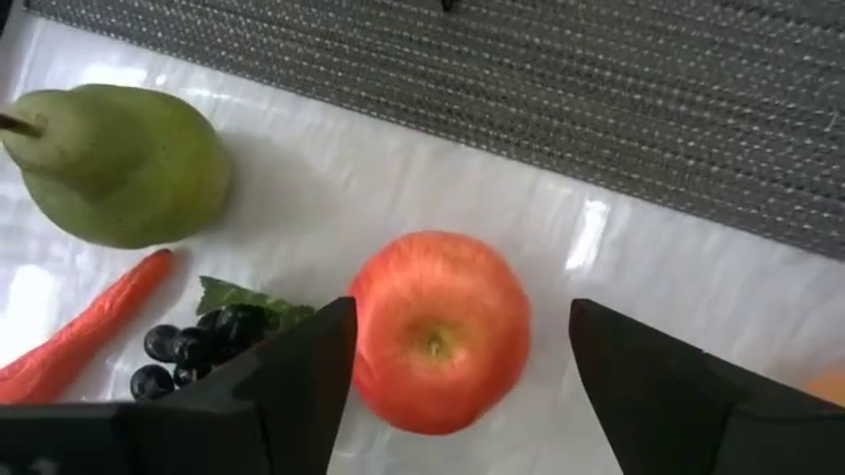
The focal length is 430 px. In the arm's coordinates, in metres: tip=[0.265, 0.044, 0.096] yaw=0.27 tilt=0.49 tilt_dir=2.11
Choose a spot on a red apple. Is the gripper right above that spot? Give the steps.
Red apple: pixel (440, 329)
Where the gripper would land: (470, 311)
Offset right in the image ≈ -0.011 m
Offset up in the image ≈ -0.005 m
Image right, in the arm's axes = (cos(yaw), sin(yaw)) = (cos(0.27), sin(0.27)) = (0.964, 0.267)
Image up, in the arm's axes = (-sin(yaw), cos(yaw)) = (-0.267, 0.964)
Move = offset right · image right + offset up · image up = -0.011 · (0.964, 0.267) + (-0.005) · (-0.267, 0.964) = (-0.009, -0.008) m
Target = tip + move = (0.265, 0.044) + (-0.009, -0.008) = (0.256, 0.036) m
Distance to move = √((-0.009)² + (-0.008)²) = 0.012 m
Lined up (within 0.02 m)? 0.012 < 0.02, so yes
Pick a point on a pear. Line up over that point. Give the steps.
Pear: pixel (118, 166)
Where the gripper would land: (470, 311)
Offset right in the image ≈ -0.135 m
Offset up in the image ≈ 0.054 m
Image right, in the arm's axes = (cos(yaw), sin(yaw)) = (cos(0.27), sin(0.27)) = (0.964, 0.267)
Image up, in the arm's axes = (-sin(yaw), cos(yaw)) = (-0.267, 0.964)
Move = offset right · image right + offset up · image up = -0.135 · (0.964, 0.267) + 0.054 · (-0.267, 0.964) = (-0.145, 0.016) m
Target = tip + move = (0.265, 0.044) + (-0.145, 0.016) = (0.120, 0.060) m
Distance to move = √((-0.145)² + 0.016²) = 0.146 m
Lined up already (within 0.02 m)? 0.146 ≥ 0.02, so no
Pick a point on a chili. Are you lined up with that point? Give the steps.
Chili: pixel (79, 335)
Where the gripper would land: (470, 311)
Offset right in the image ≈ -0.199 m
Offset up in the image ≈ -0.015 m
Image right, in the arm's axes = (cos(yaw), sin(yaw)) = (cos(0.27), sin(0.27)) = (0.964, 0.267)
Image up, in the arm's axes = (-sin(yaw), cos(yaw)) = (-0.267, 0.964)
Move = offset right · image right + offset up · image up = -0.199 · (0.964, 0.267) + (-0.015) · (-0.267, 0.964) = (-0.188, -0.068) m
Target = tip + move = (0.265, 0.044) + (-0.188, -0.068) = (0.077, -0.024) m
Distance to move = √((-0.188)² + (-0.068)²) = 0.200 m
Lined up (within 0.02 m)? 0.200 ≥ 0.02, so no
